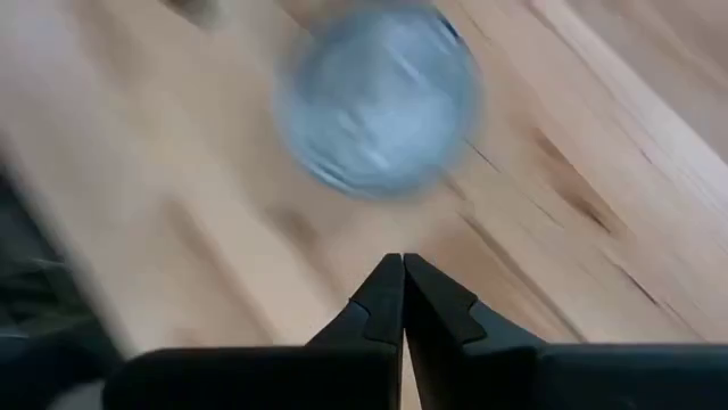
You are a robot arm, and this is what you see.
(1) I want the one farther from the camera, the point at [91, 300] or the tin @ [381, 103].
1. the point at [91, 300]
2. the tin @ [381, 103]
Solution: 1
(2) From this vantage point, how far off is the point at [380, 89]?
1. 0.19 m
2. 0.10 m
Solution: 1
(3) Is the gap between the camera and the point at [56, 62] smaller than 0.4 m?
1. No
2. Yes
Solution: 2
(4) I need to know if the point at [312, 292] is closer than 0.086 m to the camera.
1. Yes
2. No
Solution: 2
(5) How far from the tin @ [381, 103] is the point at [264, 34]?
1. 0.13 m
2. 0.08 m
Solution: 2
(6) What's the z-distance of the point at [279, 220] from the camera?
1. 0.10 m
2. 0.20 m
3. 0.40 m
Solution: 2
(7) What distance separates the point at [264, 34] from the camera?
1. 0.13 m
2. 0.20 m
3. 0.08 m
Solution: 2
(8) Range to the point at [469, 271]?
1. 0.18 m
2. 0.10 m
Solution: 1
